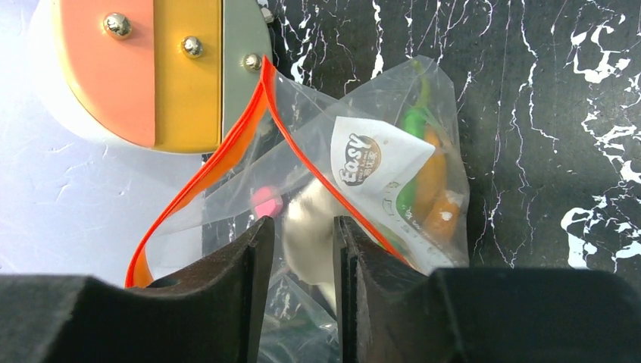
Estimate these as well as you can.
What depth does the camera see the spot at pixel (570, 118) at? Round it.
Looks like 25 centimeters.

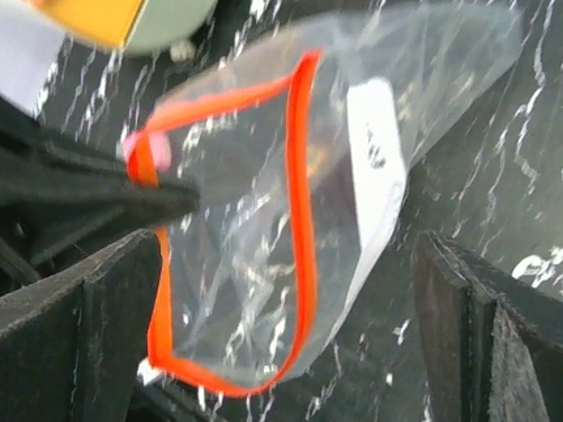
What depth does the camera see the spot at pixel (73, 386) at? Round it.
Looks like 10 centimeters.

